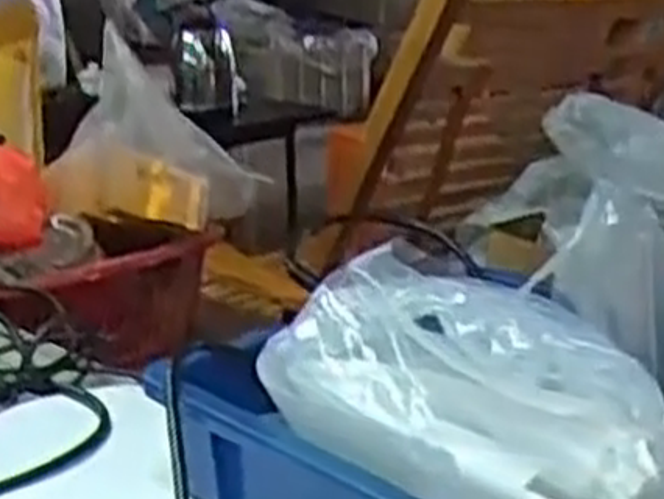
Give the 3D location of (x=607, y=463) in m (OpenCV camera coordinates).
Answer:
(0.130, 0.101, 0.559)

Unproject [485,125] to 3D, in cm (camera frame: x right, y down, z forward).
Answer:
(21.7, -17.5, 168.8)

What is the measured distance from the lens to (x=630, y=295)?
0.660 m

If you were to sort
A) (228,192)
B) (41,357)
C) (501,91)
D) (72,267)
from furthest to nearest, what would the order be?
1. (501,91)
2. (228,192)
3. (72,267)
4. (41,357)

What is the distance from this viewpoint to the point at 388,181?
1723mm

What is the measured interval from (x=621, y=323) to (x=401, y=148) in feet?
3.287

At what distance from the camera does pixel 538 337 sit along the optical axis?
1.866 ft

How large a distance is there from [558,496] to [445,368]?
0.262 ft

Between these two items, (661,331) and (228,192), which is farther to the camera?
(228,192)

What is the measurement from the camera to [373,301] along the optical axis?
0.602 metres

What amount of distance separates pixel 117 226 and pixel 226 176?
0.606 feet

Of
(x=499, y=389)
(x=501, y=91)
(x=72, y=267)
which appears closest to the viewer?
(x=499, y=389)

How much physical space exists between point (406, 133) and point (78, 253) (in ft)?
1.903

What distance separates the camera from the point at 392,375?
1.866 ft

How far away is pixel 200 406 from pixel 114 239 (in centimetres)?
60.3

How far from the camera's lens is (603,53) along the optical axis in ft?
5.781

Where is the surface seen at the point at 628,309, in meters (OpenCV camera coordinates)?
(0.167, 0.034, 0.667)

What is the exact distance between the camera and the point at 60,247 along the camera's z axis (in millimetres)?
1192

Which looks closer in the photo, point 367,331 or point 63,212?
point 367,331

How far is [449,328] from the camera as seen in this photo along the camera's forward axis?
22.97 inches

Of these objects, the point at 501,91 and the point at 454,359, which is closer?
the point at 454,359

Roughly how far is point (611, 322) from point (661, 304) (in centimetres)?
3.0

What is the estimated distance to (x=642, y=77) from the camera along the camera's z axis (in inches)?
71.43
